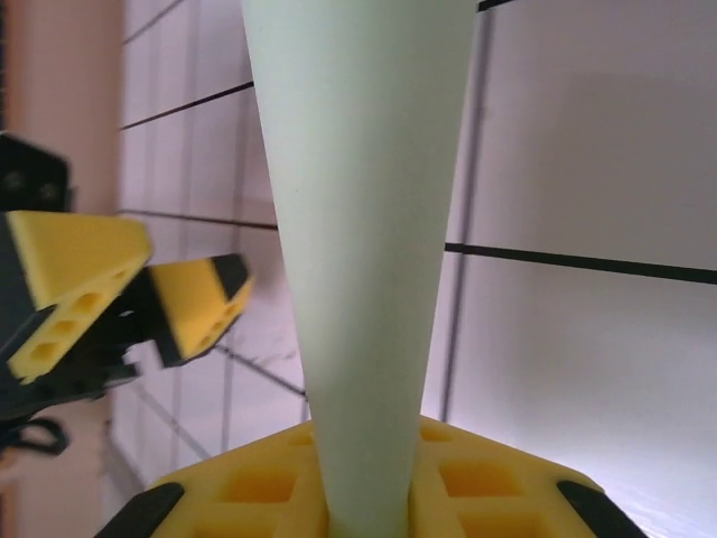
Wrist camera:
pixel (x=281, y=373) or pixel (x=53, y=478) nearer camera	pixel (x=281, y=373)
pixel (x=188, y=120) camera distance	39.8cm
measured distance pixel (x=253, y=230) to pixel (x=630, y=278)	24.0cm
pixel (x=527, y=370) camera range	16.9cm
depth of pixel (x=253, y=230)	31.6cm
